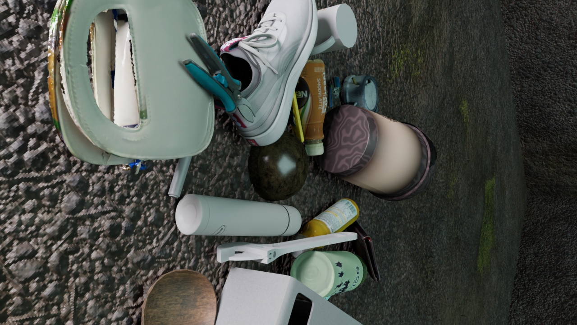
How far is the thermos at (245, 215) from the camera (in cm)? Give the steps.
Opposite edges: (175, 214), (301, 218)
Real size parallel to the image plane ≈ 18.6 cm
Size in the image = √((301 - 175)² + (218 - 214)²) = 126 px
Focal length ≈ 410 px
Distance = focal length × real size / size in the image = 410 × 18.6 / 126 = 60.5 cm
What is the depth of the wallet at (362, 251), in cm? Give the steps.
Opposite edges: (352, 223), (379, 280)
Real size parallel to the image plane ≈ 13.1 cm
Size in the image = √((379 - 352)² + (280 - 223)²) = 63 px
Distance = focal length × real size / size in the image = 410 × 13.1 / 63 = 85.3 cm
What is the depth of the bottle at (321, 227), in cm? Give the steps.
Opposite edges: (291, 254), (358, 206)
Real size parallel to the image plane ≈ 15.3 cm
Size in the image = √((358 - 291)² + (254 - 206)²) = 82 px
Distance = focal length × real size / size in the image = 410 × 15.3 / 82 = 76.5 cm
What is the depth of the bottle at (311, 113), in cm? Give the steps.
Opposite edges: (308, 60), (316, 156)
Real size parallel to the image plane ≈ 17.1 cm
Size in the image = √((316 - 308)² + (156 - 60)²) = 96 px
Distance = focal length × real size / size in the image = 410 × 17.1 / 96 = 73.0 cm
